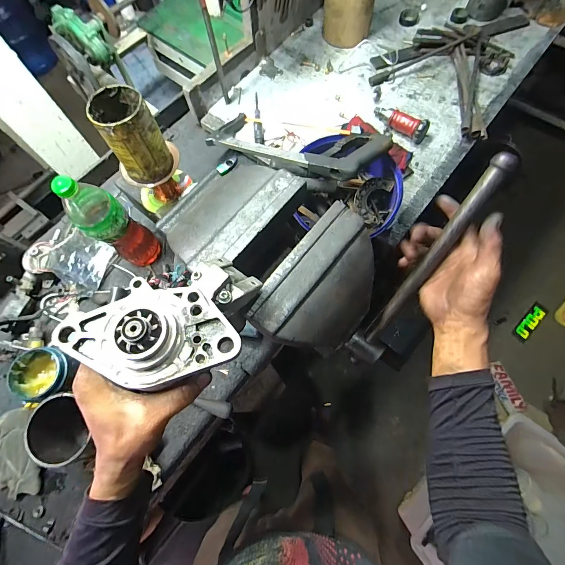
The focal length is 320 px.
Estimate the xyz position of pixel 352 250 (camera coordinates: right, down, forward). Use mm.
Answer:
(91, -42, 417)

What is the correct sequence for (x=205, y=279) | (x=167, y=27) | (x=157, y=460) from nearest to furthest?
(x=205, y=279) < (x=157, y=460) < (x=167, y=27)

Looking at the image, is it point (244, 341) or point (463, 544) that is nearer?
point (463, 544)

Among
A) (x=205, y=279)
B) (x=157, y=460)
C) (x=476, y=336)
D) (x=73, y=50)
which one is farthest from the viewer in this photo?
(x=73, y=50)

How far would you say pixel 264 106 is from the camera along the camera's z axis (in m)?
0.826

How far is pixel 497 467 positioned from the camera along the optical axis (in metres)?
0.354

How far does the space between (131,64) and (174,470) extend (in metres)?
1.811

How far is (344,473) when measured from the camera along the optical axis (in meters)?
1.295

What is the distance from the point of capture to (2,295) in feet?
2.306

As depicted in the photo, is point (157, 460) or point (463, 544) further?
point (157, 460)

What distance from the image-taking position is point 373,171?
0.716 meters

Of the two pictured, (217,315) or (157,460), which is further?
(157,460)

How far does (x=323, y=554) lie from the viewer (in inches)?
16.42

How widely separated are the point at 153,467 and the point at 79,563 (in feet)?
0.929

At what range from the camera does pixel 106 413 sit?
0.282 meters

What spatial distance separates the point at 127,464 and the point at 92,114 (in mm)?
436

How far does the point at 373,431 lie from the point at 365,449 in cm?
7.8

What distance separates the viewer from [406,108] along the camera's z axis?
81.9cm

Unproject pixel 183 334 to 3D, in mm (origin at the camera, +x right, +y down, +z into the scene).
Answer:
(-88, 47, 286)

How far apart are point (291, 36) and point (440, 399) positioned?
101.6 cm

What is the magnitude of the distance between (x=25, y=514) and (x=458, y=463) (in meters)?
0.715

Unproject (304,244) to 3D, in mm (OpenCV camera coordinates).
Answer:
(28, -49, 412)

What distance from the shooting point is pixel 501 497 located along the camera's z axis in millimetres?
343
